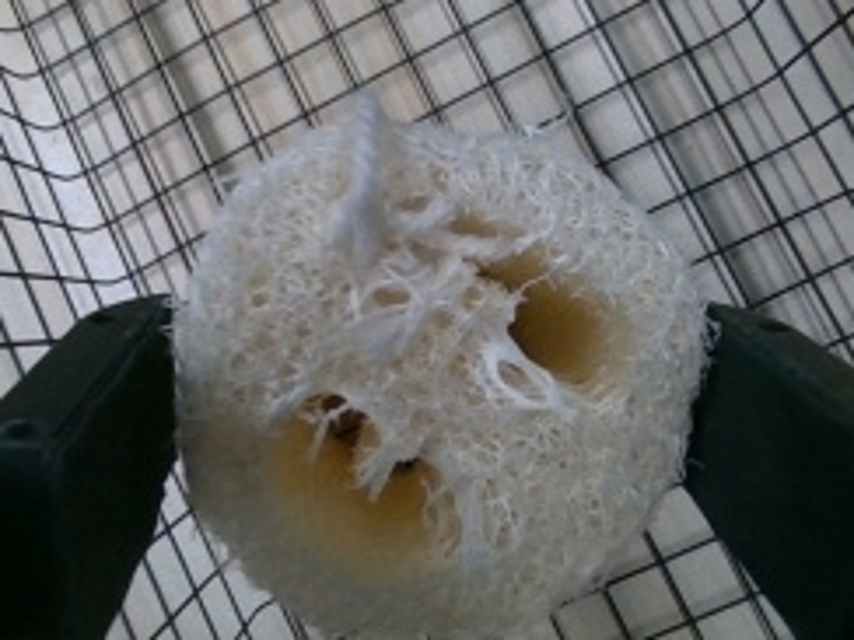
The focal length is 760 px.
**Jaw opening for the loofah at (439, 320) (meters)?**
Approx. 0.051m.

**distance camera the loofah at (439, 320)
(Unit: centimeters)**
Approx. 7.1cm.

